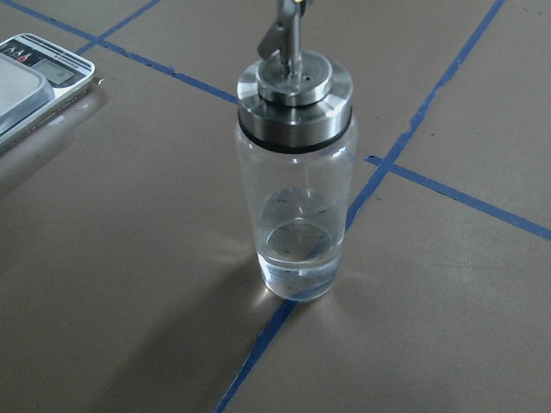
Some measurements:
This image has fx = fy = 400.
Please give distance of pixel x=51, y=163 from pixel x=463, y=352. (Unit: m) -> Approximately 0.384 m.
What's the camera's distance to pixel x=463, y=352? (Unit: m) -> The camera is 0.262 m from pixel x=463, y=352.
closest to cam between pixel x=511, y=114 and pixel x=496, y=383? -> It's pixel x=496, y=383.
